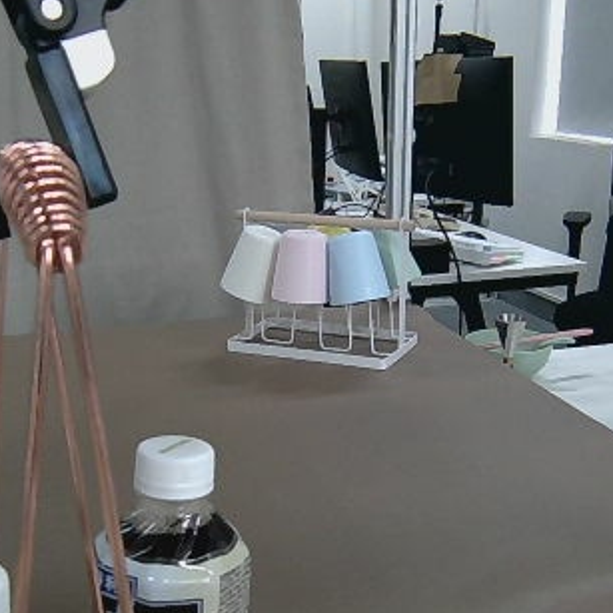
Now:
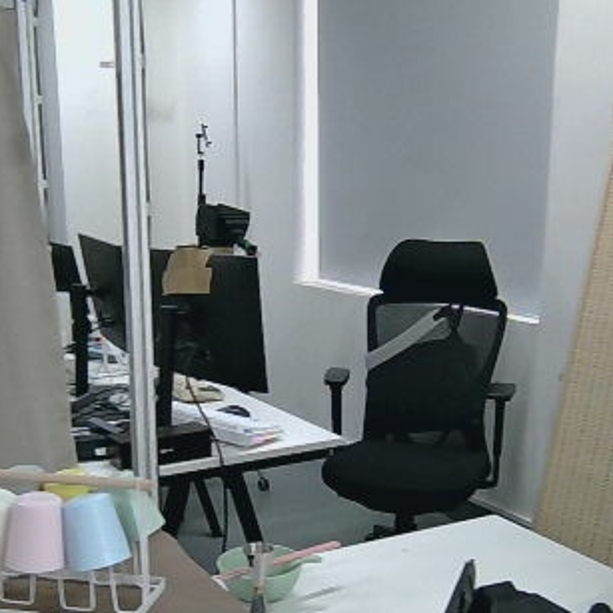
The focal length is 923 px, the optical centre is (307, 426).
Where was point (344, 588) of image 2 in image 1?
[594, 376]
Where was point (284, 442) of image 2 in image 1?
[524, 264]
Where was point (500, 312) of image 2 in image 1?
out of view
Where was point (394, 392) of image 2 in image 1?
out of view
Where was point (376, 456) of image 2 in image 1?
out of view
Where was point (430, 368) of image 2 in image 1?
out of view
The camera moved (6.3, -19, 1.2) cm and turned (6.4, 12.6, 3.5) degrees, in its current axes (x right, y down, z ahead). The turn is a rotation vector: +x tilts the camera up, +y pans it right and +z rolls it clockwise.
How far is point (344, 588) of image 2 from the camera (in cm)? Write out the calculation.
Match in image 1: (594, 376)
Lens distortion: small
Without the rotation = (594, 376) rotated by (-6.4, -12.6, -3.5) degrees = (382, 469)
Shift in y = 469 - 588 = -119 px
Pixels from centre = 469 - 426 = 43 px
Depth = (focal length · move down - pixels from centre · move ahead) / shift = (923 · (-19) - 43 · 1.2) / (-119) = (-17537 - 51.6) / (-119) = -17588.6 / (-119) = 147.8 cm
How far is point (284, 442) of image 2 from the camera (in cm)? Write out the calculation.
Match in image 1: (524, 264)
Lens distortion: small
Without the rotation = (524, 264) rotated by (-6.4, -12.6, -3.5) degrees = (309, 365)
Shift in y = 365 - 442 = -77 px
Pixels from centre = 365 - 426 = -61 px
Depth = (focal length · move down - pixels from centre · move ahead) / shift = (923 · (-19) - (-61) · 1.2) / (-77) = (-17537 - (-73.2)) / (-77) = -17463.8 / (-77) = 226.8 cm
